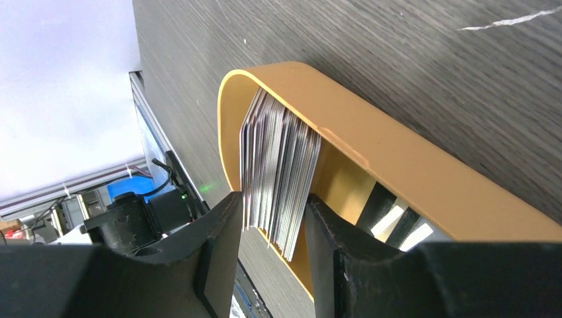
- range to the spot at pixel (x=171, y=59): 0.354 m
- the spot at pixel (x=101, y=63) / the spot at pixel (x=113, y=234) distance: 0.346 m
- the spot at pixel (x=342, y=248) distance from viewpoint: 0.074 m
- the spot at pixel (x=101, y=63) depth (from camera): 0.549 m
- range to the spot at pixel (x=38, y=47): 0.471 m
